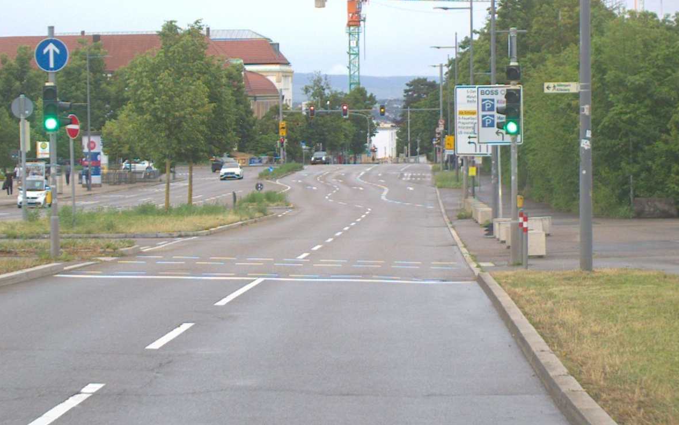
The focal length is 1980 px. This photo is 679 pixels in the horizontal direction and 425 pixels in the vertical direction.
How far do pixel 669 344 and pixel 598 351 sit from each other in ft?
2.42

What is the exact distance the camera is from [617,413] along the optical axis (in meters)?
12.0

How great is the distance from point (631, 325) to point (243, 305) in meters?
5.49

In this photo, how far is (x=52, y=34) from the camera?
115ft

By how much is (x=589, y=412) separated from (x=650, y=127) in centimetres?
5708

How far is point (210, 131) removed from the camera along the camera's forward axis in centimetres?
6835

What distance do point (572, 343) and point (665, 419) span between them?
4.91m

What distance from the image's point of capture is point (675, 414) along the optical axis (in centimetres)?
1200

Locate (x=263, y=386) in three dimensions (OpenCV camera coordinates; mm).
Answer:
(-543, 1223, 14077)

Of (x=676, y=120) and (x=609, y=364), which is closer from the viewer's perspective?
(x=609, y=364)

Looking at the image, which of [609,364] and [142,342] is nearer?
[609,364]

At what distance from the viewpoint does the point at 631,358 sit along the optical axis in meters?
15.3

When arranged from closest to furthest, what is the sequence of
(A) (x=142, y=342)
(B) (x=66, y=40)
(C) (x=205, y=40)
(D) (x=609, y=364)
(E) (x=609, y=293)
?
(D) (x=609, y=364) < (A) (x=142, y=342) < (E) (x=609, y=293) < (B) (x=66, y=40) < (C) (x=205, y=40)

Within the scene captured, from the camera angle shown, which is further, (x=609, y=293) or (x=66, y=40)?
(x=66, y=40)

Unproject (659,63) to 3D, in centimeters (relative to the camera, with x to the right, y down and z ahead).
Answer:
(1117, -516, 6977)

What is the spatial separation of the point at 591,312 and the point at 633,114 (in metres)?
49.2

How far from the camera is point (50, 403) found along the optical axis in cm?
1286

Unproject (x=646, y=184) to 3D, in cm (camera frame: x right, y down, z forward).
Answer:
(1065, -96, 6938)

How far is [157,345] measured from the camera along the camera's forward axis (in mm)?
17051

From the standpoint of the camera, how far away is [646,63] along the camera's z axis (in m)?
70.4

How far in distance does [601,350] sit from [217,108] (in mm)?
51373

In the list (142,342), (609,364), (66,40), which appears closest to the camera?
(609,364)

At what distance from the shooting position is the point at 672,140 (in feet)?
225
